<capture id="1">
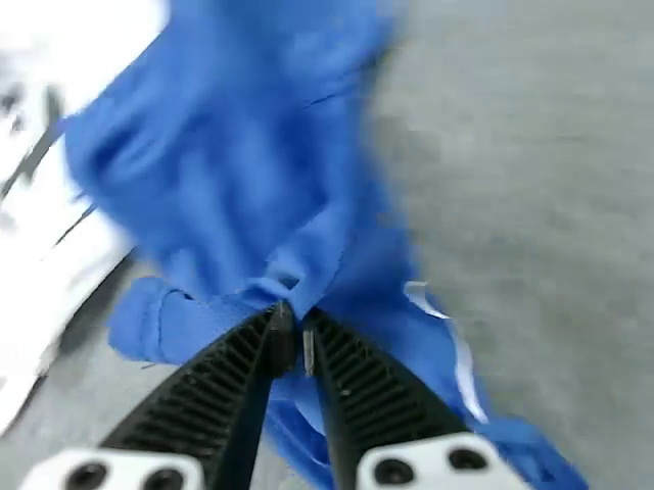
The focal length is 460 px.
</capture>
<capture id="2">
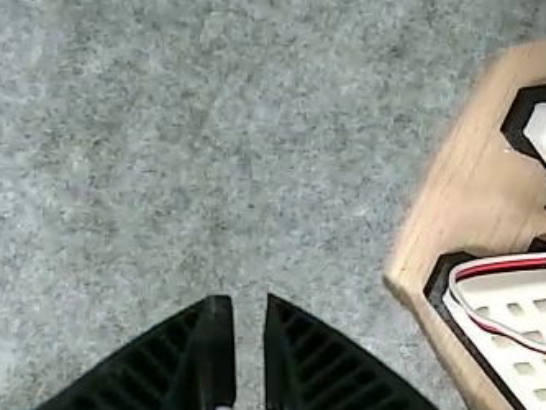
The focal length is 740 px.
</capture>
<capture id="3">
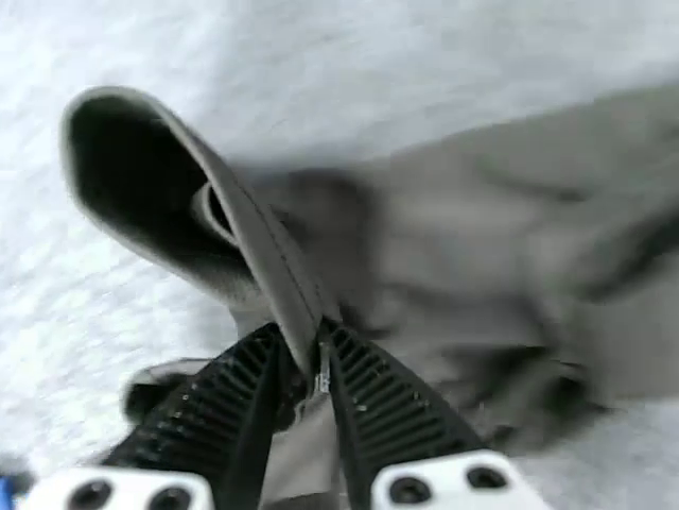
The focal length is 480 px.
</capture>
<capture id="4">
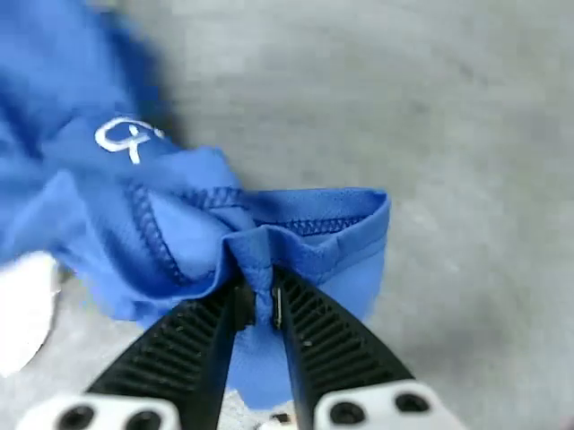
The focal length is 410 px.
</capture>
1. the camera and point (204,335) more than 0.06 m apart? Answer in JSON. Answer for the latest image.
{"result": true}
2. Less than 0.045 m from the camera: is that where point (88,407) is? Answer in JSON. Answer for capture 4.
{"result": false}
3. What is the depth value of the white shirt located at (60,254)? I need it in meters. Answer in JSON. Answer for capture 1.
{"result_m": 0.226}
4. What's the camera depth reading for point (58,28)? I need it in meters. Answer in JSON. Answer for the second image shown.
{"result_m": 0.211}
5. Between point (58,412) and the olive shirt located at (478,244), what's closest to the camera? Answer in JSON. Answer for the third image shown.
{"result": "olive shirt located at (478,244)"}
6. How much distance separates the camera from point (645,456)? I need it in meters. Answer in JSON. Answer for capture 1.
{"result_m": 0.237}
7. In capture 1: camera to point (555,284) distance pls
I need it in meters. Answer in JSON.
{"result_m": 0.243}
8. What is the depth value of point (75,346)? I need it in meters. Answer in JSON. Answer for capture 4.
{"result_m": 0.279}
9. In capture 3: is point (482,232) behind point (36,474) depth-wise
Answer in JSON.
{"result": false}
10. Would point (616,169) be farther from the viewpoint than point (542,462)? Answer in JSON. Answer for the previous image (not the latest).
{"result": false}
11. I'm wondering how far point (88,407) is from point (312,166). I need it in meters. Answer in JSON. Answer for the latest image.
{"result_m": 0.190}
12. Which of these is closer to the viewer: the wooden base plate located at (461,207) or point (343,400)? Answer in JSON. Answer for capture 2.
{"result": "point (343,400)"}
